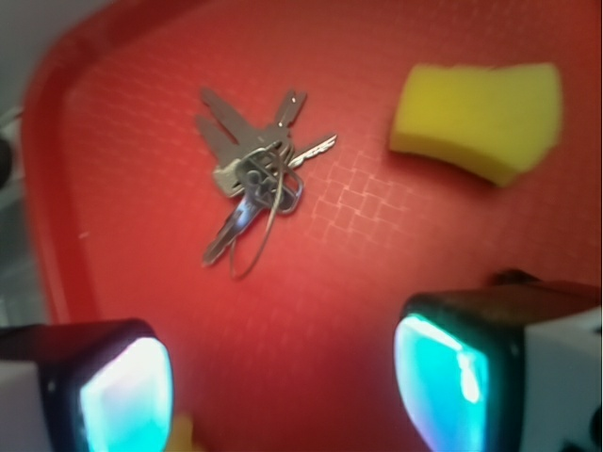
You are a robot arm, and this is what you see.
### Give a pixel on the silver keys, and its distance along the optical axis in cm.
column 255, row 180, 13 cm

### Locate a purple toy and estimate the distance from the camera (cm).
not visible

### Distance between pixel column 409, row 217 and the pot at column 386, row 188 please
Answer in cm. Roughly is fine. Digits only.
not in frame

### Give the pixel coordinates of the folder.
folder not found

